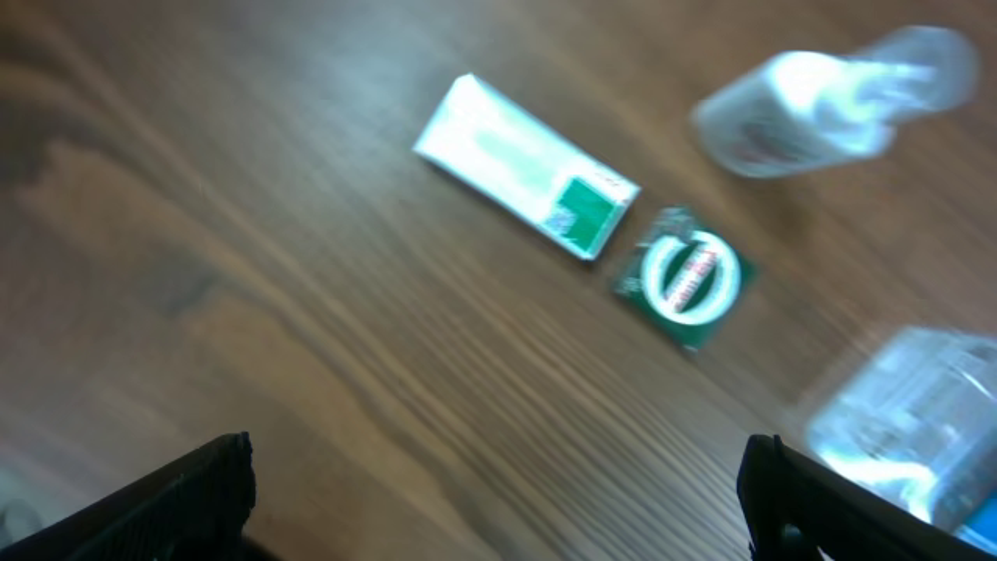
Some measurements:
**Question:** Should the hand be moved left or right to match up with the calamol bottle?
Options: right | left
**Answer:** right

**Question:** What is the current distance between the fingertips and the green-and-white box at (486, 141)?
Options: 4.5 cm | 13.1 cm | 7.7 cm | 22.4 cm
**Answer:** 22.4 cm

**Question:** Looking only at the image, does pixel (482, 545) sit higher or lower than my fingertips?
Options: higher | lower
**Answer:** lower

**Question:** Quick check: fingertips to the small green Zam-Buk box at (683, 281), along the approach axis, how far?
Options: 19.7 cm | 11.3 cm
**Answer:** 19.7 cm

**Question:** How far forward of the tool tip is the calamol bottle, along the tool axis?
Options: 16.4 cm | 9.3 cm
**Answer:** 16.4 cm

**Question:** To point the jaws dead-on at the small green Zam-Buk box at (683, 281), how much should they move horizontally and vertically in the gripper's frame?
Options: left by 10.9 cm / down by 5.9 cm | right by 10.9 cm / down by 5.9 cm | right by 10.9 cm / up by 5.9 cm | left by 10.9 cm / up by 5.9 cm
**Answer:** right by 10.9 cm / down by 5.9 cm

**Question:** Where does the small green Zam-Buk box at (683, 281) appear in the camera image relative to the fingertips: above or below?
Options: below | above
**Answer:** above

